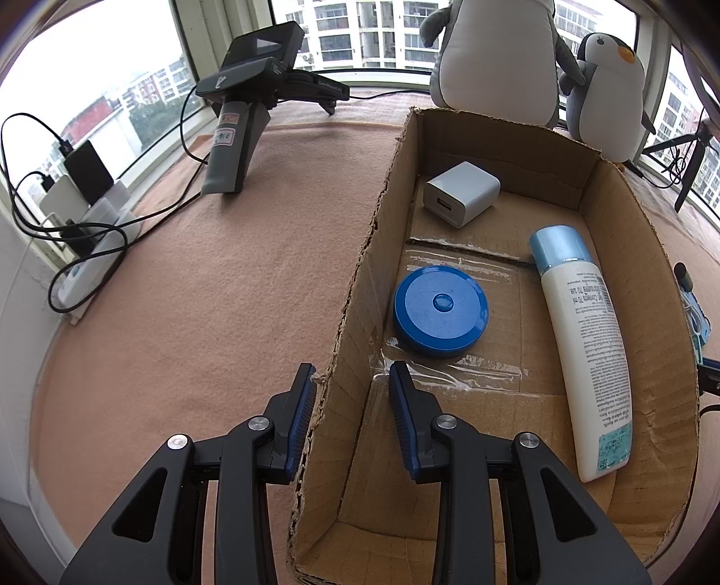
the cardboard box @ (355, 310) range from camera ... 0.089 meters
the stand @ (252, 90) depth from viewpoint ... 0.190 meters
farther object (the white bottle @ (585, 351) | the white charger @ (461, 193)) ... the white charger
the white charger @ (461, 193) to the blue round disc @ (441, 310) dist ... 0.080 meters
